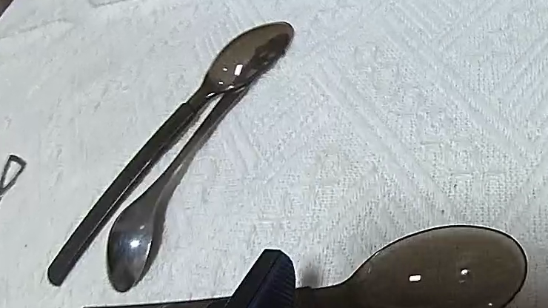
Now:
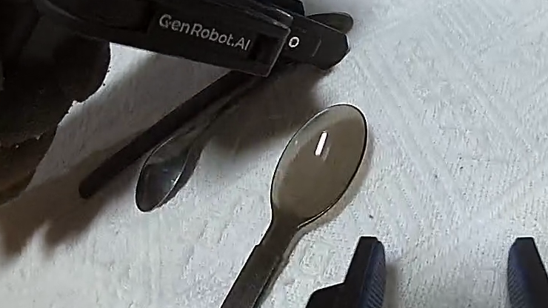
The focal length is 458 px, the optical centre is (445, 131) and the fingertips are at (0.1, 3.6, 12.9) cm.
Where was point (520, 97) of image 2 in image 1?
[501, 93]
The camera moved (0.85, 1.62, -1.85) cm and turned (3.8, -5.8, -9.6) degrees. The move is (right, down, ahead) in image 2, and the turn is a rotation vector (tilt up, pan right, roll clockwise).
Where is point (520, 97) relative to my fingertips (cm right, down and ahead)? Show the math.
Same point in image 1: (501, 93)
Lens distortion: small
Without the rotation = (501, 93) rotated by (-3.8, 5.8, 9.6) degrees = (552, 137)
Shift in y = 137 - 97 = 40 px
Pixels from centre = 137 - 131 = 6 px
Depth = (focal length * move down - pixels from centre * move ahead) / shift = (458 * 1.62 - 6 * (-1.85)) / 40 = (741.96 - (-11.1)) / 40 = 753.06 / 40 = 18.8 cm
Right of the camera = (x - centre x) * depth / focal length = (520 - 445) * 18.8 / 458 = 3.1 cm
Down from the camera = (y - centre y) * depth / focal length = (97 - 131) * 18.8 / 458 = -1.4 cm
Offset = (right, down, depth) - fingertips = (3.1, -1.4, 18.8) - (0.1, 3.6, 12.9) = (3.0, -5.0, 5.9) cm
Would the fingertips close on that exact spot? no
